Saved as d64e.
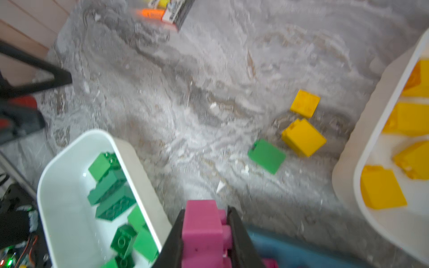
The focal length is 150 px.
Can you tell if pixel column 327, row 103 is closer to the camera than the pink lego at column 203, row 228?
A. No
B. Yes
A
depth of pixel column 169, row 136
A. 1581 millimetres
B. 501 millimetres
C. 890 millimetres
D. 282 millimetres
D
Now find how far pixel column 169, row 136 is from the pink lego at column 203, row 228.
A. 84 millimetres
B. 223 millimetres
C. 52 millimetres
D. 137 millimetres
B
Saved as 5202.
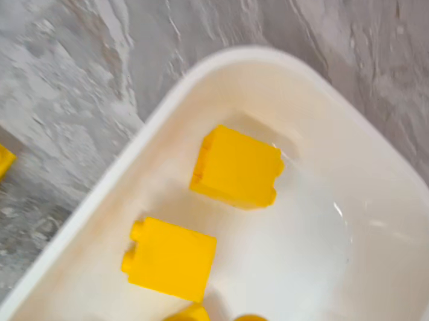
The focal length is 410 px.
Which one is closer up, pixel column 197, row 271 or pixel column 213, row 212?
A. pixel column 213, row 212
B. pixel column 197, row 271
B
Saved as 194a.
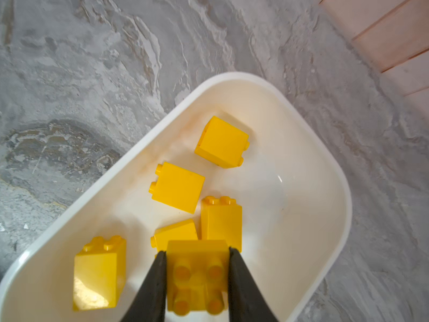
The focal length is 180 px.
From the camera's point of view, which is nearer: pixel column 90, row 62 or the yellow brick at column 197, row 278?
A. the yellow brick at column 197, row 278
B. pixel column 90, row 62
A
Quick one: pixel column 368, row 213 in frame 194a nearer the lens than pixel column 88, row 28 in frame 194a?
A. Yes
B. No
B
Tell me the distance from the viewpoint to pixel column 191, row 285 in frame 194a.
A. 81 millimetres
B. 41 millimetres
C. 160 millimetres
A
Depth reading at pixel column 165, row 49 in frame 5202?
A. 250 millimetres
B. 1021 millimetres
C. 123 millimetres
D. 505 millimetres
A
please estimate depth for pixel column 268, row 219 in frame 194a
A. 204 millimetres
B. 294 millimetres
A
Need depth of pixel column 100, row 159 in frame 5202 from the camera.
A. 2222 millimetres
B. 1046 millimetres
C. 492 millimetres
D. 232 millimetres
D
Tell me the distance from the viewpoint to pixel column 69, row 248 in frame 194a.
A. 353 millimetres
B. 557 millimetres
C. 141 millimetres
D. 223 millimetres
C
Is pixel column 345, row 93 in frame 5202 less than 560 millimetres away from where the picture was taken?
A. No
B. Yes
B
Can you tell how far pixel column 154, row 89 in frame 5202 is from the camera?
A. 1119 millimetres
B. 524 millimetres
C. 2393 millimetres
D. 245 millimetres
D
